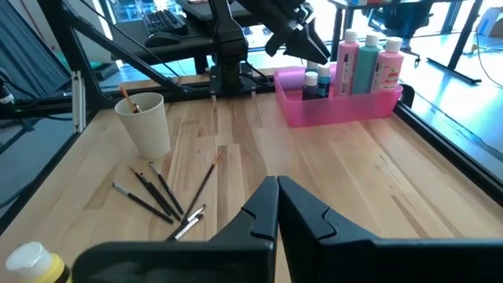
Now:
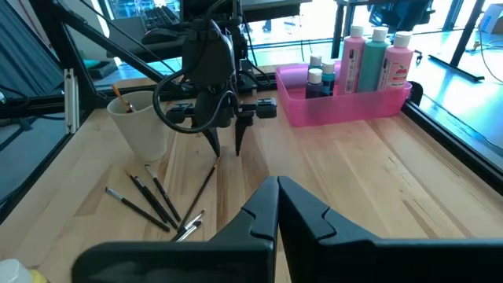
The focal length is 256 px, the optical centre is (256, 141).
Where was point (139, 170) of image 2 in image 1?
[144, 167]
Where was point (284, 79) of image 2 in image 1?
[281, 82]
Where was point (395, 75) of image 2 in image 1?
[387, 78]
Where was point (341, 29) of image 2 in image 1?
[340, 32]
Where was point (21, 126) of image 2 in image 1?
[24, 127]
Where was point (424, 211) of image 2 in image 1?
[411, 206]
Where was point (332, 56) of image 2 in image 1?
[332, 59]
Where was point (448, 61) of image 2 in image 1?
[446, 64]
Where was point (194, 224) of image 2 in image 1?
[196, 216]
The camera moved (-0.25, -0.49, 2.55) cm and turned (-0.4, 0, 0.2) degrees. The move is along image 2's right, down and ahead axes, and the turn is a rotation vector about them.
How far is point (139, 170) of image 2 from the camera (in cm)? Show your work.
Same point in image 1: (144, 167)
Lens distortion: small
Corrected for the turn = (144, 167) rotated by (0.4, 0, -0.2) degrees = (144, 166)
Shift in x = 144 - 139 = 5 px, too small to triangulate
Depth ≈ 44.7 cm
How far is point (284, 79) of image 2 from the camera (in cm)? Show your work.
Same point in image 1: (281, 82)
Lens distortion: small
Corrected for the turn = (281, 82) rotated by (0.4, 0, -0.2) degrees = (281, 80)
Shift in x = 281 - 284 = -3 px, too small to triangulate
Depth ≈ 64.6 cm
